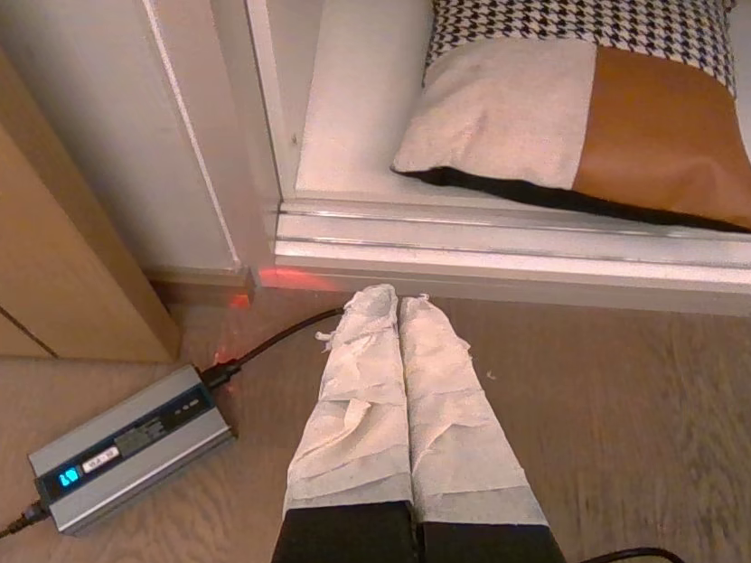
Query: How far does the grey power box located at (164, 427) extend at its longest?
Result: 8.3 inches
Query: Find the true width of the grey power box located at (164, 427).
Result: 4.1 inches
